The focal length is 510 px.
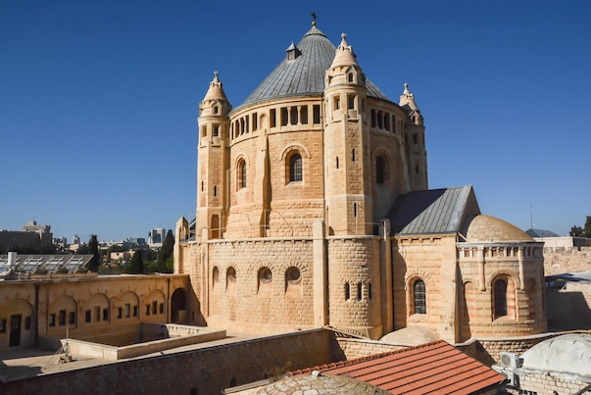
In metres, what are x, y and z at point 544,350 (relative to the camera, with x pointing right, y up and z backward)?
(11.84, -7.27, -24.42)

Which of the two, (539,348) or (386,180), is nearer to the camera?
(539,348)

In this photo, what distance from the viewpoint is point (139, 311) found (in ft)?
118

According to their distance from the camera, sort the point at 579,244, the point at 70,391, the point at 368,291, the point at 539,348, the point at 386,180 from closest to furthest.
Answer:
the point at 70,391, the point at 539,348, the point at 368,291, the point at 386,180, the point at 579,244

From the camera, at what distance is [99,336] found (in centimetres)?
3312

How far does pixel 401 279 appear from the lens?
30.9 m

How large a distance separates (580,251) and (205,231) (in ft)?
119

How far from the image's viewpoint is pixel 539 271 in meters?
29.7

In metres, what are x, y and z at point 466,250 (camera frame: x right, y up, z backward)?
(9.64, -2.99, -28.98)

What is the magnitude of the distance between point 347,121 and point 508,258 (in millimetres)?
12284

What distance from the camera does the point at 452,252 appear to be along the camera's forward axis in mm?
29178

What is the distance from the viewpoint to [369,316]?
30.0 meters

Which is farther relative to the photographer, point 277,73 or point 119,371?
point 277,73

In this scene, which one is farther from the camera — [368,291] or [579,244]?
[579,244]

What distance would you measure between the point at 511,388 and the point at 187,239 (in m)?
27.5

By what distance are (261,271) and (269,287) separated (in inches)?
45.7

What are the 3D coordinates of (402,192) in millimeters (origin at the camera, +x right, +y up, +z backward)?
(7647, 354, -36661)

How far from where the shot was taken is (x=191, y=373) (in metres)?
23.3

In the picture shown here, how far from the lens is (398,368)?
19037 mm

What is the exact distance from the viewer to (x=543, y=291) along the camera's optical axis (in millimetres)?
30196

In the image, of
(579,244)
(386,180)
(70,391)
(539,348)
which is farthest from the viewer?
(579,244)

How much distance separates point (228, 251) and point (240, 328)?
5215 millimetres

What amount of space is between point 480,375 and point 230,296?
61.7 ft
